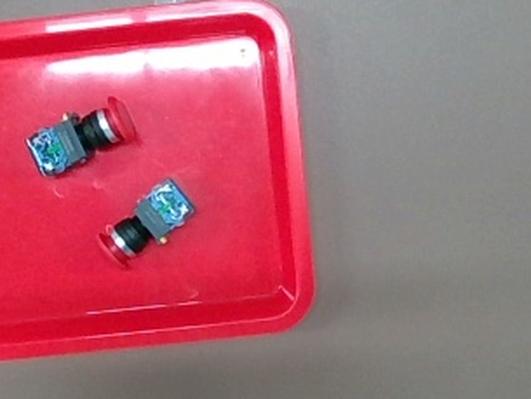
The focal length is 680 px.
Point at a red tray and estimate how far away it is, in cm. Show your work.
Pixel: (4, 272)
Opposite edges: (73, 16), (107, 347)
Apparent size = √((107 - 73)² + (347 - 16)²) = 333 px
Actual size ≈ 26.0 cm
Distance = focal length · actual size / apparent size = 680 · 26.0 / 333 = 53.1 cm
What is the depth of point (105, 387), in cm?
57.8
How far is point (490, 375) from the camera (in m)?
0.58
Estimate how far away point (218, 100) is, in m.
0.55
